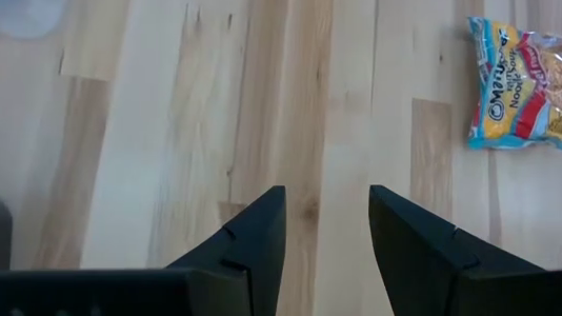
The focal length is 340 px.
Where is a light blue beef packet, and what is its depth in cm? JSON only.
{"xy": [521, 83], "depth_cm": 33.4}
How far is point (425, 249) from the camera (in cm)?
6.9
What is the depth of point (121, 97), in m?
0.27
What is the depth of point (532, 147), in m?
0.37
